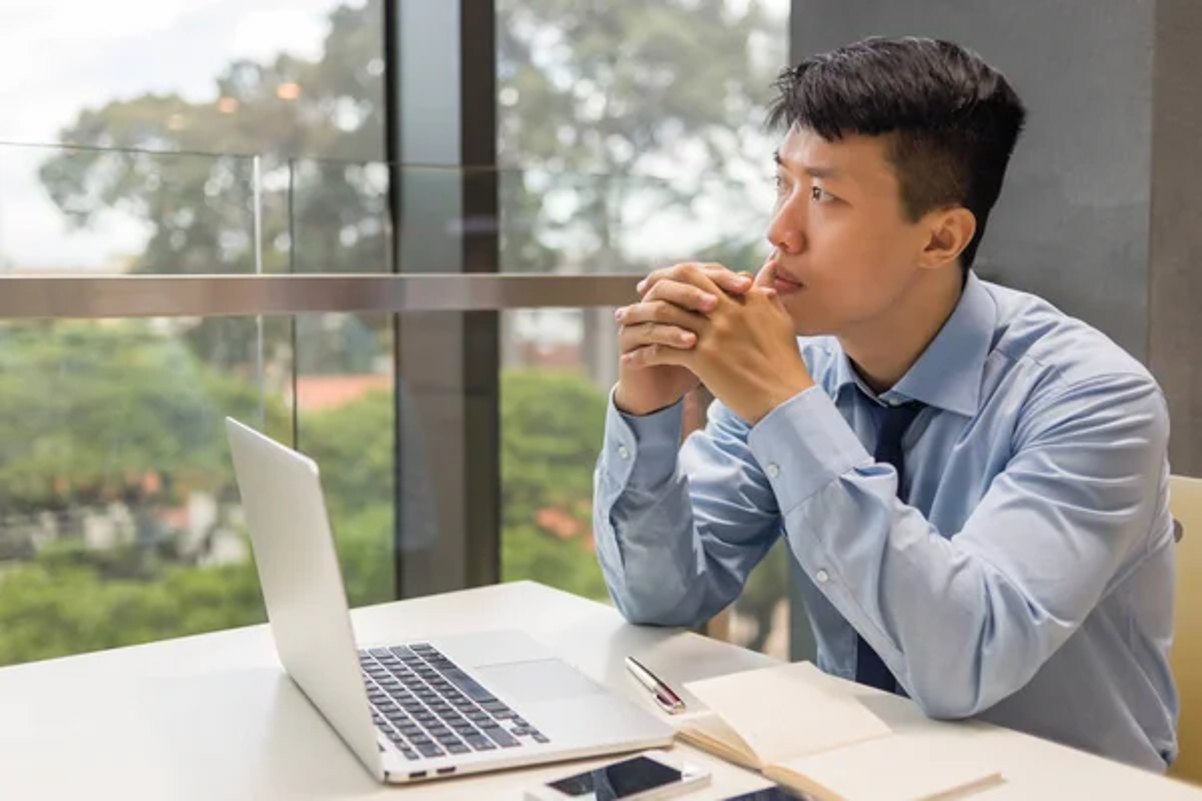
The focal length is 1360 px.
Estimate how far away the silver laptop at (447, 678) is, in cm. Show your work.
Endpoints: (226, 421), (666, 746)
True size ≈ 43.1 cm
Size in pixels = √((666 − 226)² + (746 − 421)²) = 547 px
Distance = focal length × true size / size in pixels = 1360 × 43.1 / 547 = 107.2 cm
